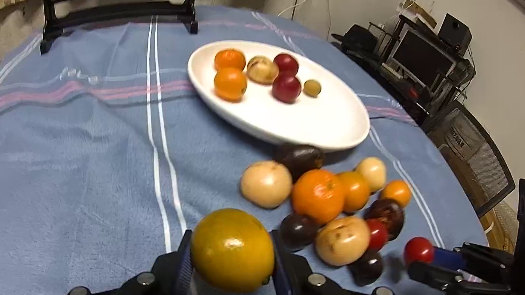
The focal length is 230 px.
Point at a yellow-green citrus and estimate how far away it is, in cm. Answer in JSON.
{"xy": [233, 250], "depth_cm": 8.9}
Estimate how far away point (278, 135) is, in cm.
20.0
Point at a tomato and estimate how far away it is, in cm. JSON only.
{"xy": [418, 250], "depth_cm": 13.6}
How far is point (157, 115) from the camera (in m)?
0.236
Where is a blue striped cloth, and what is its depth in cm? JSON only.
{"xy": [61, 182], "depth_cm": 15.9}
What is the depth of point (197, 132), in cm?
23.0
